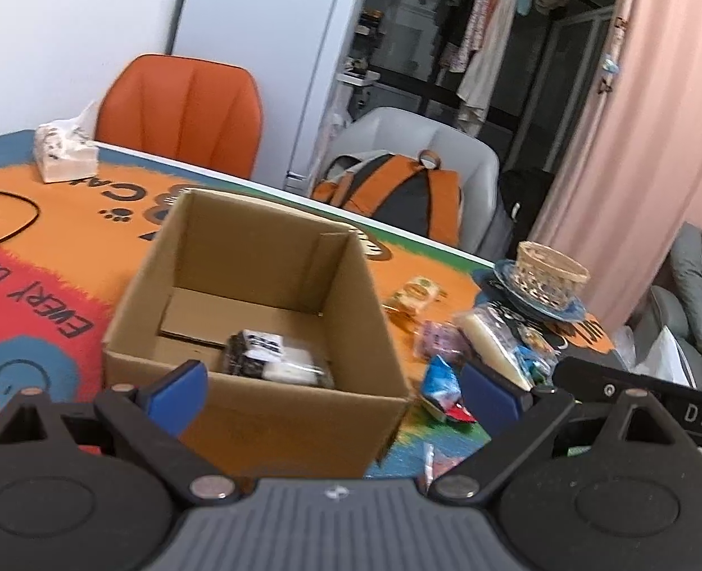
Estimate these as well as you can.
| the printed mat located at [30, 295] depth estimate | 0.298 m |
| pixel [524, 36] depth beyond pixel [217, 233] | 2.400 m |
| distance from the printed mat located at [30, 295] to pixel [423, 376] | 0.363 m |
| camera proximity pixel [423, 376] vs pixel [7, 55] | pixel [423, 376] |
